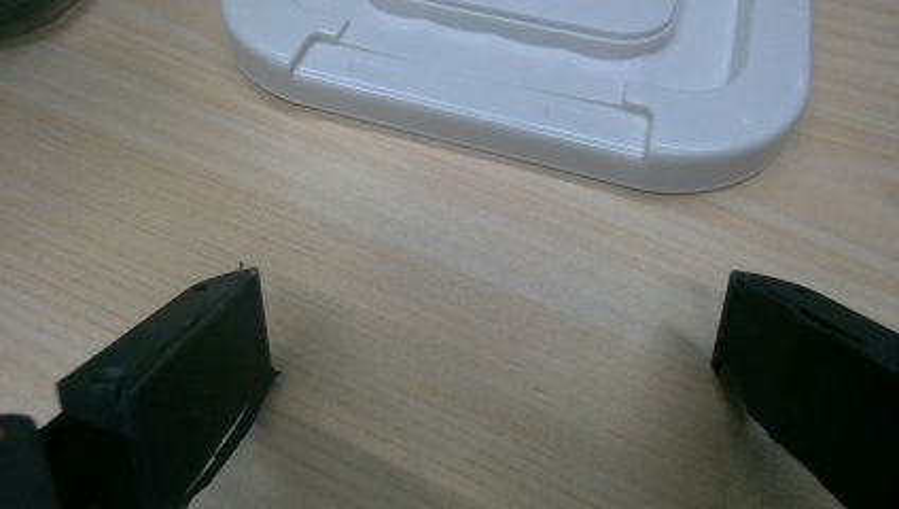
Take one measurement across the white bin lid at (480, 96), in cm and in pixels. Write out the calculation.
Real size ≈ 13.8 cm
Edge pixels: (278, 96), (806, 96)
Size in pixels = 806 - 278 = 528 px
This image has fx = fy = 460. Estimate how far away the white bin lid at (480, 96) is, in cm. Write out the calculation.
Depth = focal length × real size / size in pixels = 460 × 13.8 / 528 = 12.0 cm
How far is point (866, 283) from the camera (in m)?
0.10
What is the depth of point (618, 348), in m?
0.10
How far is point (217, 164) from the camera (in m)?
0.12
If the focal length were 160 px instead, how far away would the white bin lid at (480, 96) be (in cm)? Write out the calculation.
Depth = focal length × real size / size in pixels = 160 × 13.8 / 528 = 4.2 cm
